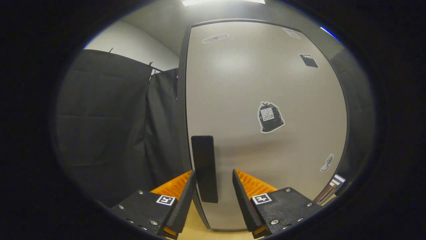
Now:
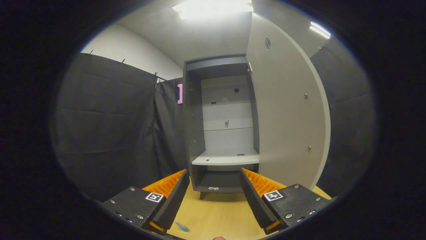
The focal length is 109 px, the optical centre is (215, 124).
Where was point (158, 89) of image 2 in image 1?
[153, 83]
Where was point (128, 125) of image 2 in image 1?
[122, 125]
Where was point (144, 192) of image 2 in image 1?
on the gripper
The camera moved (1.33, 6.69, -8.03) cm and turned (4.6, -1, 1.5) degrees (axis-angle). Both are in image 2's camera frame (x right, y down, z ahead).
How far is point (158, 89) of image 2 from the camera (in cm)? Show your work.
In image 1: (153, 83)
Lens distortion: too large to triangulate
Estimated depth ~ 110.5 cm
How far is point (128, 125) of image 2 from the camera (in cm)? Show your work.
In image 1: (122, 125)
Lens distortion: too large to triangulate
Estimated depth ~ 76.0 cm
